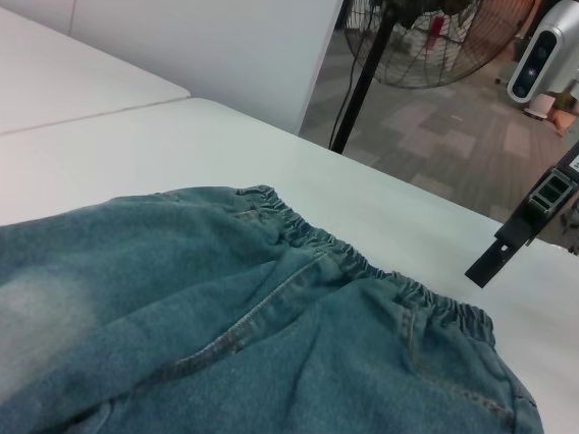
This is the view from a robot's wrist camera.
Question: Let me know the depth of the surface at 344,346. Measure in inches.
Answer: 14.6

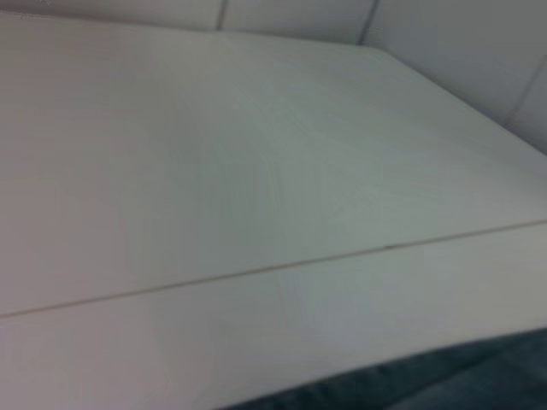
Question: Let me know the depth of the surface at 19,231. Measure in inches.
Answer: 15.2

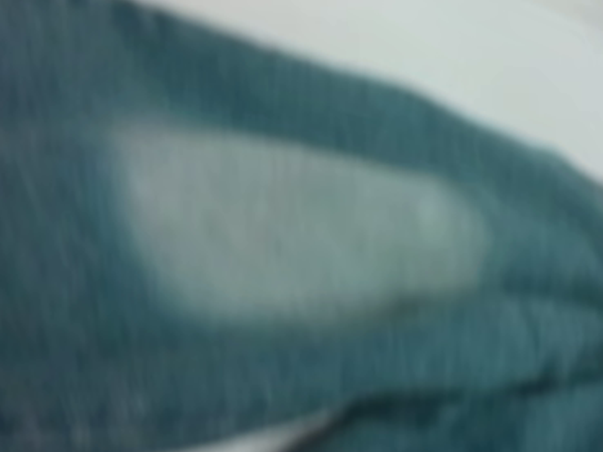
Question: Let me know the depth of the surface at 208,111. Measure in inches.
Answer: 13.7

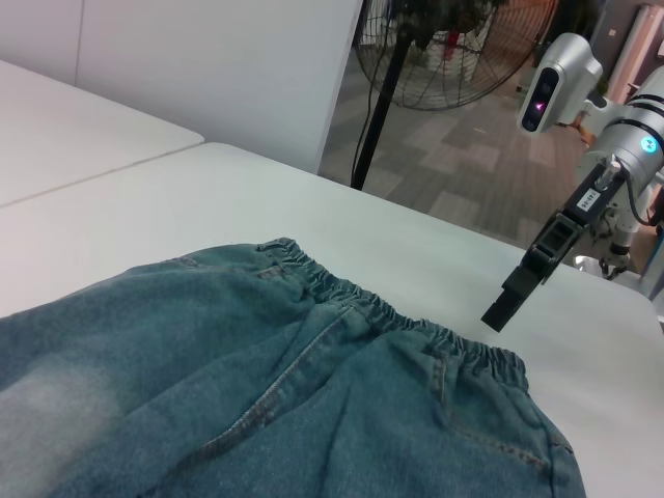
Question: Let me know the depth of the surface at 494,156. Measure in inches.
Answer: 157.4

